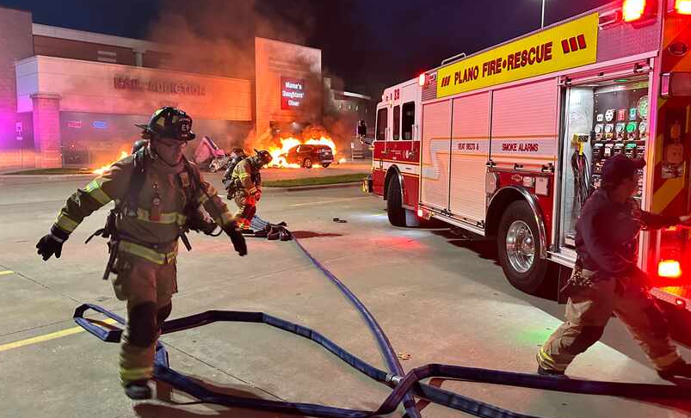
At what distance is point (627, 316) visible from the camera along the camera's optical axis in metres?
3.52

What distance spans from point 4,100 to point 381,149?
103 ft

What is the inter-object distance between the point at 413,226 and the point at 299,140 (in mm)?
28491

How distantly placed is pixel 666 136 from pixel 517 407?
2254mm

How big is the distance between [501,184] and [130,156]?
3.98 meters

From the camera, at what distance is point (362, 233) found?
9.39 metres

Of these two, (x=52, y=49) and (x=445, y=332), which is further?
(x=52, y=49)

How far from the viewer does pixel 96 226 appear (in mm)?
10208

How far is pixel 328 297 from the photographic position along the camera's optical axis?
18.5ft

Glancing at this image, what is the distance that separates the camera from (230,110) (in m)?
36.3

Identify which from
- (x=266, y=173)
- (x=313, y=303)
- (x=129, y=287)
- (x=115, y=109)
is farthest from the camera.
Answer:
(x=115, y=109)

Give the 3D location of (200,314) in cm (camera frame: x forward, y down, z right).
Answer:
(477, 89, -122)

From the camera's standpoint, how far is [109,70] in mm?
31229

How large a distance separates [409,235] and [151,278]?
6283mm

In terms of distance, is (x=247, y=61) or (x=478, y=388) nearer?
(x=478, y=388)

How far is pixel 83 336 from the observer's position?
14.6 feet

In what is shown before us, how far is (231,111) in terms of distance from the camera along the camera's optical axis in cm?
3647

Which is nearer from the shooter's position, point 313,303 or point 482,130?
point 313,303

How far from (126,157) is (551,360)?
2.90 metres

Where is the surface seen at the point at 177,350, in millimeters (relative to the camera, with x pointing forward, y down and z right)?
(4189, 1048, -1242)

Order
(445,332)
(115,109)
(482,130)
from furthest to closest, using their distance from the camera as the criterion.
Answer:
(115,109)
(482,130)
(445,332)

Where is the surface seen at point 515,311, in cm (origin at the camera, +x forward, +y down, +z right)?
(517, 94, 156)

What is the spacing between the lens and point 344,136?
142 ft
